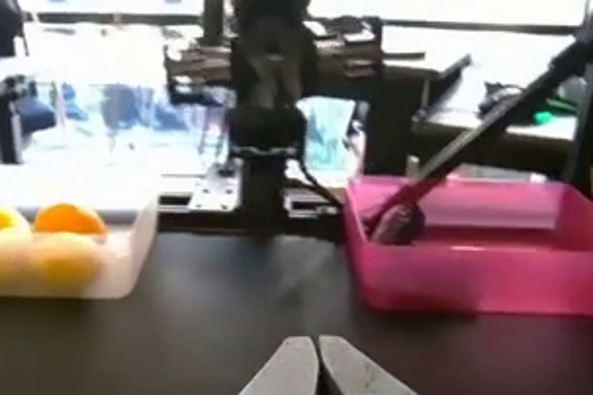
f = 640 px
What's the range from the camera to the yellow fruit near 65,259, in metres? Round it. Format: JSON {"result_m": 0.57}
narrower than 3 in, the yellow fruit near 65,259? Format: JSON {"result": true}
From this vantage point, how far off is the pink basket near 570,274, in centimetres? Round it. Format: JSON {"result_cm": 55}
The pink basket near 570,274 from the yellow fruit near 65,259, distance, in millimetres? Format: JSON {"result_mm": 444}
